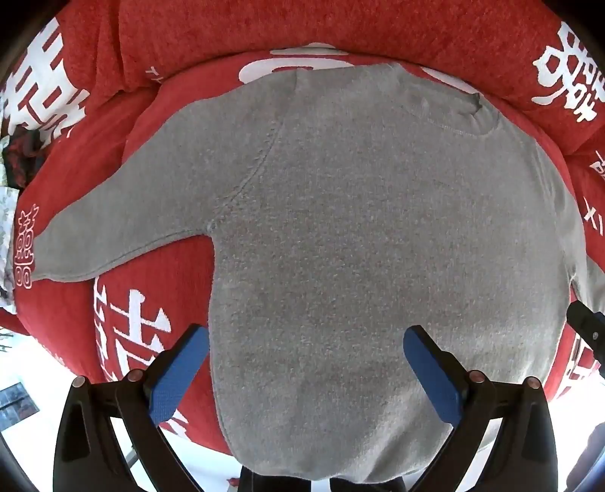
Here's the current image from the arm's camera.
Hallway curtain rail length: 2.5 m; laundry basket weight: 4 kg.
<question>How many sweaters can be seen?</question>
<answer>One</answer>
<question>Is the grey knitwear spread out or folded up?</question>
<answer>Spread out</answer>
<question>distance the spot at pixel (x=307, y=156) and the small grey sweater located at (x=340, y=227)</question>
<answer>6.6 cm</answer>
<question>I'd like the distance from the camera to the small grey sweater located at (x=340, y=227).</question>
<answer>17.4 cm</answer>
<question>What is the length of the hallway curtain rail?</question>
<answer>2.5 m</answer>
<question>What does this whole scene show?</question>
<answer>A grey long-sleeved sweater lies on a puffy red fabric surface printed with white characters. Dark gripper fingers with blue pads reach in from the bottom of the view.</answer>
